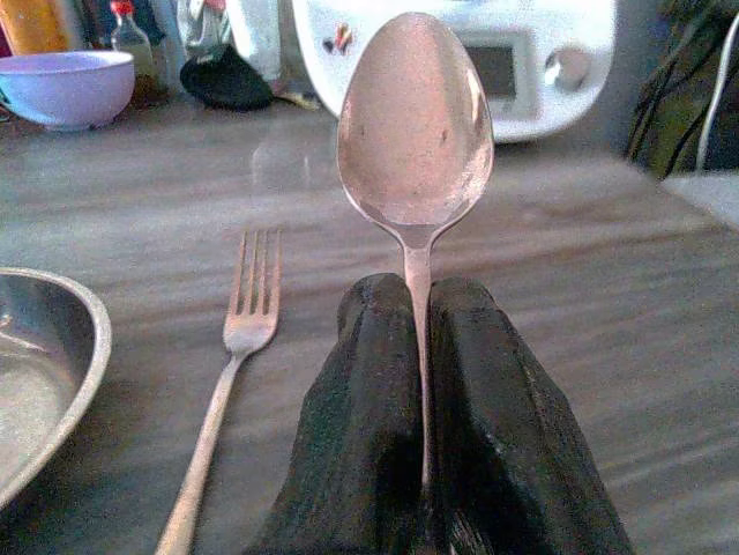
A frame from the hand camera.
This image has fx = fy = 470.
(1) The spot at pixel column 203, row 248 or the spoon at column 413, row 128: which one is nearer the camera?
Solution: The spoon at column 413, row 128
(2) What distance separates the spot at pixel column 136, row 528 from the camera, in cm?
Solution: Around 13.2 centimeters
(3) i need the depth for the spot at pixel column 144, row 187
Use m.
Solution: Around 0.352 meters
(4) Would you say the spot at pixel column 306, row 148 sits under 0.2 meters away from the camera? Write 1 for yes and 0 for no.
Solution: 0
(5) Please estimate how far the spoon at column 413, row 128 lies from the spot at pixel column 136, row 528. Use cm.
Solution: Around 13.5 centimeters
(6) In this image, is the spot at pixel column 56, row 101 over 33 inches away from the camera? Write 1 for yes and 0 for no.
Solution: 0
